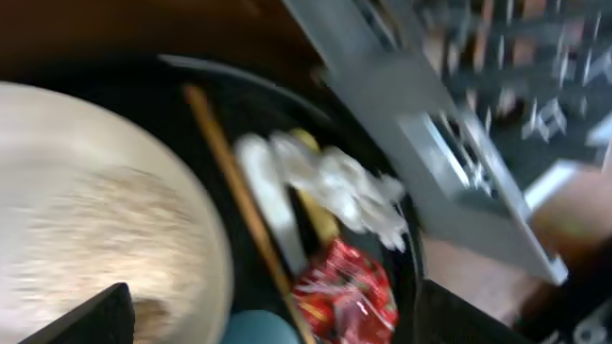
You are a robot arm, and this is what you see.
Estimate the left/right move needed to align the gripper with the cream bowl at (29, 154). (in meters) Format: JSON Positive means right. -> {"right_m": -0.14}
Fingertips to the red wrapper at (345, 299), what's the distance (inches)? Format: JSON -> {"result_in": 6}
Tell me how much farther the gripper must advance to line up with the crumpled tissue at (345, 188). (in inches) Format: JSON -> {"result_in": 5}
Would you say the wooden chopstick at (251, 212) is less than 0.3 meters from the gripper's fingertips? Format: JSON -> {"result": true}
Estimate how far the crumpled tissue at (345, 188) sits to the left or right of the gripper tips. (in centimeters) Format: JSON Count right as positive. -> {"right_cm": 4}
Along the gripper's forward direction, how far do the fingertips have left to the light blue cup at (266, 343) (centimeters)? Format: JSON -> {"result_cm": 10}
